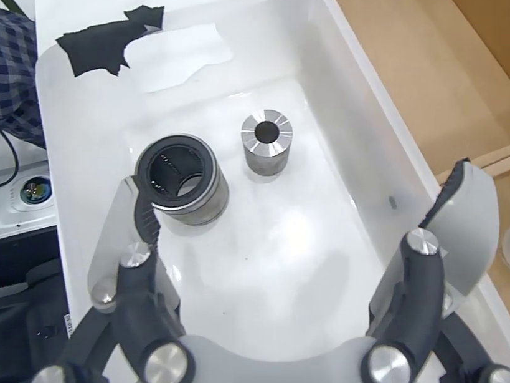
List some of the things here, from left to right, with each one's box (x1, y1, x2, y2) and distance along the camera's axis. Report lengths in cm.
silver metal cylinder: [135, 135, 229, 225]; 22.9 cm
silver metal cylinder: [241, 109, 293, 177]; 22.2 cm

